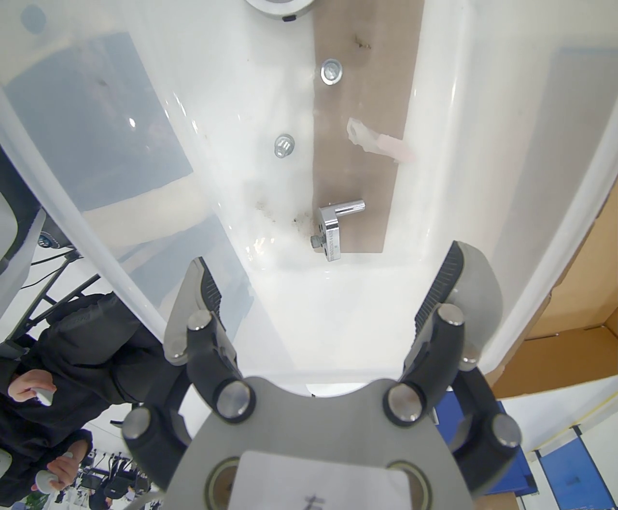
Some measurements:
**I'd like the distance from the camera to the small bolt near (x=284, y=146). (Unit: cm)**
15.7 centimeters.

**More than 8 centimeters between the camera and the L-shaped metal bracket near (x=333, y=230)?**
Yes

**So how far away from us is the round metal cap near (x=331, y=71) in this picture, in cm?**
Maybe 13.2 centimeters.

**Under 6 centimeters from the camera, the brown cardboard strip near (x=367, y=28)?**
No

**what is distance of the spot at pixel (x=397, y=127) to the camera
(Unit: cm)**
It's 15.1 centimeters away.

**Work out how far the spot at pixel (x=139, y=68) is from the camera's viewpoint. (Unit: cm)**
I'd estimate 12.0 centimeters.

